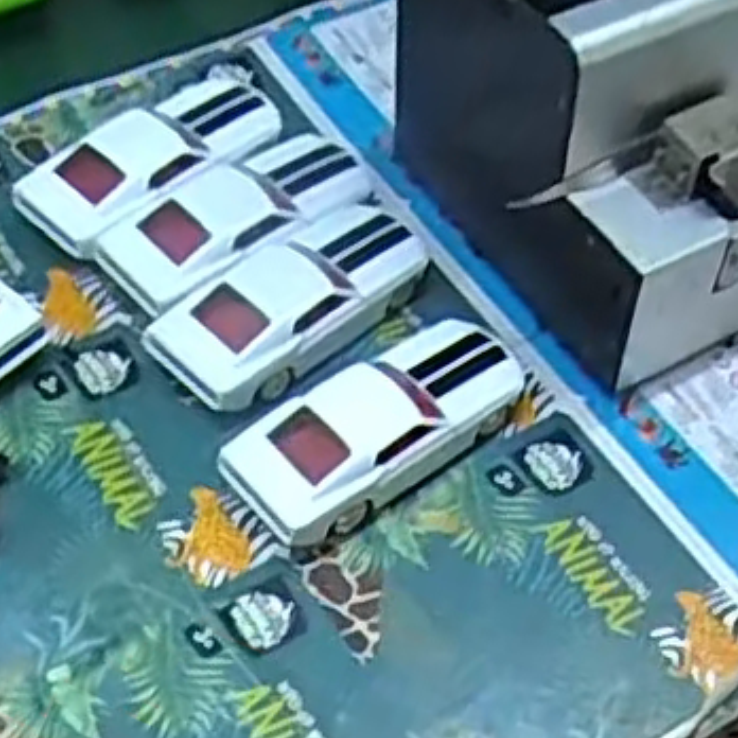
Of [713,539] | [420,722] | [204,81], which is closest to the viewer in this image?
[420,722]

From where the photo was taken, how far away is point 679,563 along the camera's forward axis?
0.49m

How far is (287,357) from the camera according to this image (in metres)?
0.54

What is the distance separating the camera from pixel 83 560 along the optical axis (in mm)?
495

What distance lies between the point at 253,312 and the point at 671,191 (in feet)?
0.59

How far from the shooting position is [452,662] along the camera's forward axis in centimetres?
46.5

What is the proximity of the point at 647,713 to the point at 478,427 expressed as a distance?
5.52 inches

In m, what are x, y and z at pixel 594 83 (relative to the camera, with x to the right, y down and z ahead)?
(0.086, -0.107, 0.479)

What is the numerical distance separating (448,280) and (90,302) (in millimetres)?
168

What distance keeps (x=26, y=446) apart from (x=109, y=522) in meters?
0.05

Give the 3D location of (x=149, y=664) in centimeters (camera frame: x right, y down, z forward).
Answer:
(-8.3, 11.2, 46.6)

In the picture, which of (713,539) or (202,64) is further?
(202,64)

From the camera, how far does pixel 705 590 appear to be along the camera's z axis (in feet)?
1.58

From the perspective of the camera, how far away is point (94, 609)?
481 millimetres

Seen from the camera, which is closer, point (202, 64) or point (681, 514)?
point (681, 514)

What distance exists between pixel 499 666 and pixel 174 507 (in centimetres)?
14.9

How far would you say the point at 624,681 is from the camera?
45.7 cm

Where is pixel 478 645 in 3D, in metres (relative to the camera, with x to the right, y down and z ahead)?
(0.042, 0.107, 0.469)

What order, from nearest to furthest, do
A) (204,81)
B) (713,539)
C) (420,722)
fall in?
(420,722) < (713,539) < (204,81)

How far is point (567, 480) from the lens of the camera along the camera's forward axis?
20.52 inches

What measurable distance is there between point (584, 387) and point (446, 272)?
9.4cm

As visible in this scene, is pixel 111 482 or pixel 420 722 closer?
pixel 420 722

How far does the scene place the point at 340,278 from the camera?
554 millimetres
